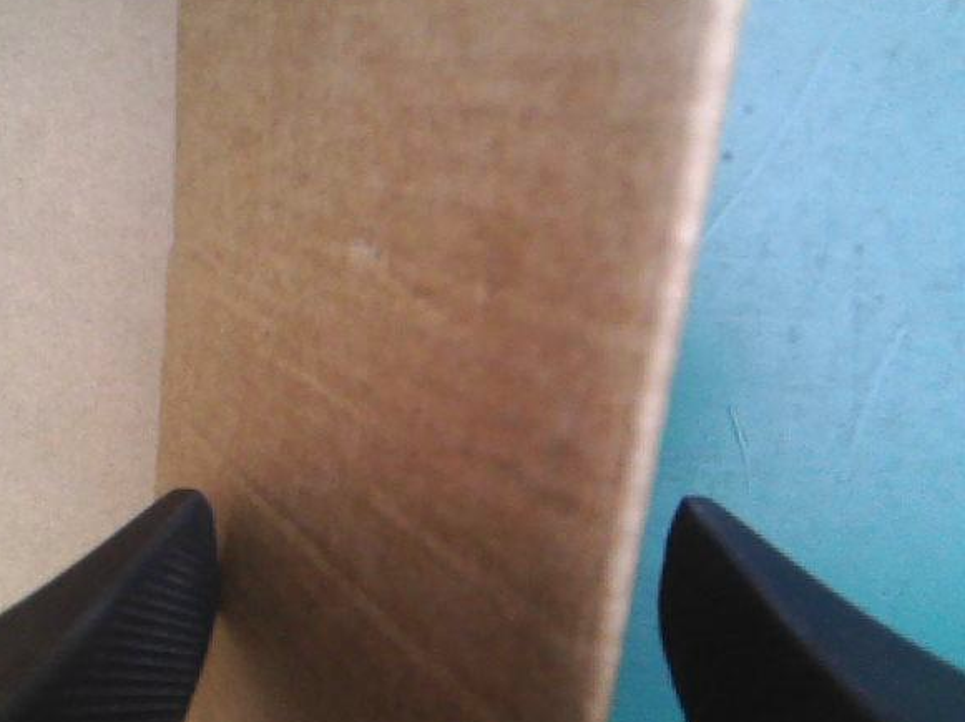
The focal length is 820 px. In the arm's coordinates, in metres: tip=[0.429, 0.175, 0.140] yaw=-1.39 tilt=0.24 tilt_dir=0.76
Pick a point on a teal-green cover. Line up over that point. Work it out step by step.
Teal-green cover: at (849, 224)
Where the gripper would land: (440, 552)
Gap right in the image ≈ 0.072 m
Gap up in the image ≈ 0.049 m
Image right, in the arm's axes = (cos(yaw), sin(yaw)) = (cos(-1.39), sin(-1.39)) = (0.180, -0.984)
Image up, in the arm's axes = (-sin(yaw), cos(yaw)) = (0.984, 0.180)
Move = gap right × image right + gap up × image up = 0.072 × (0.180, -0.984) + 0.049 × (0.984, 0.180) = (0.061, -0.062) m
Goal = tip + move = (0.429, 0.175) + (0.061, -0.062) = (0.490, 0.113) m
Length of the move = √(0.061² + (-0.062)²) = 0.087 m
Lined up before the move (within 0.02 m)? 0.087 ≥ 0.02, so no
